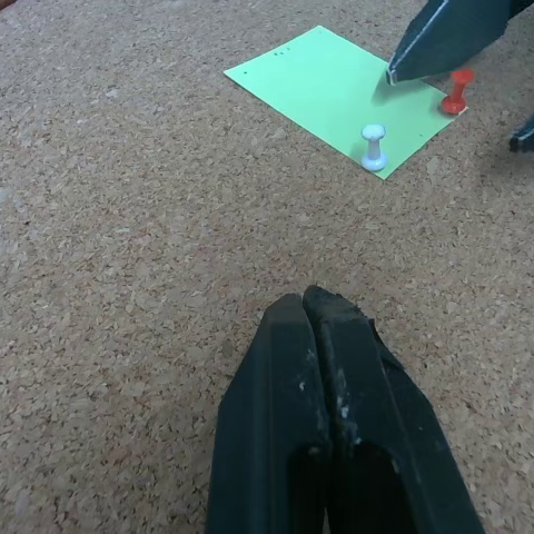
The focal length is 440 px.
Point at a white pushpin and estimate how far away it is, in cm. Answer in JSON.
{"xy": [374, 160], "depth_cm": 13.3}
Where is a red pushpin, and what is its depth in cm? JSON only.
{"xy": [453, 102], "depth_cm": 14.5}
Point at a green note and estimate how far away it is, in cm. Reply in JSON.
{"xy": [319, 80], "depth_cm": 15.9}
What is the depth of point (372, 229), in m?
0.122
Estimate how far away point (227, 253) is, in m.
0.117
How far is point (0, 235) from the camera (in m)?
0.119
